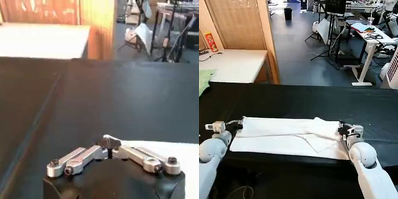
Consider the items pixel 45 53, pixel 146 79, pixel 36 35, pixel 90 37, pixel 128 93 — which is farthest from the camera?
pixel 90 37

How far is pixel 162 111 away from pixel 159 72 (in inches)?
6.86

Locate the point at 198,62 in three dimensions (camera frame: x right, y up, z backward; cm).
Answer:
(167.7, 63.9, -301.9)

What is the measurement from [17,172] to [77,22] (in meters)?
1.17

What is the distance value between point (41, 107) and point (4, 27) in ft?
2.68

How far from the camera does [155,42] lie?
3.35 meters

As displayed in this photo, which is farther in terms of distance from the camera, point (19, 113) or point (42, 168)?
point (19, 113)

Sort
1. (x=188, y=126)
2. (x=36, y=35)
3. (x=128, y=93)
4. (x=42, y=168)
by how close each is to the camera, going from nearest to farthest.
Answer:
(x=42, y=168) < (x=188, y=126) < (x=128, y=93) < (x=36, y=35)

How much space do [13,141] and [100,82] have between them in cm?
22.6

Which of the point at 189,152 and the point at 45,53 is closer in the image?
the point at 189,152

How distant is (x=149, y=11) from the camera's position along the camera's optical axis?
143.43 inches

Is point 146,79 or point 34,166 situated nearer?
point 34,166

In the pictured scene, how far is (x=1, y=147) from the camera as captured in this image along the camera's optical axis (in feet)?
0.80

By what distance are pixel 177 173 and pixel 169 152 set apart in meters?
0.12

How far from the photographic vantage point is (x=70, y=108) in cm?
32.3

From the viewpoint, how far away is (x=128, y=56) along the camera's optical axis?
314.4cm

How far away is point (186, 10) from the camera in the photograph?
7.205ft

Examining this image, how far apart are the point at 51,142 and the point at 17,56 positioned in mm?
401

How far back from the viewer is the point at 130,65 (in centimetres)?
50.5

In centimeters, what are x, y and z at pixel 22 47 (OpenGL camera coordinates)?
(-27.5, 18.7, -63.5)

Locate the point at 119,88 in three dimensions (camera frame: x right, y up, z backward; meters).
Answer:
(0.043, 0.024, -0.391)

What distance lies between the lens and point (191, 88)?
400mm

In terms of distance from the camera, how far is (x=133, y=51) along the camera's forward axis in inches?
132.09
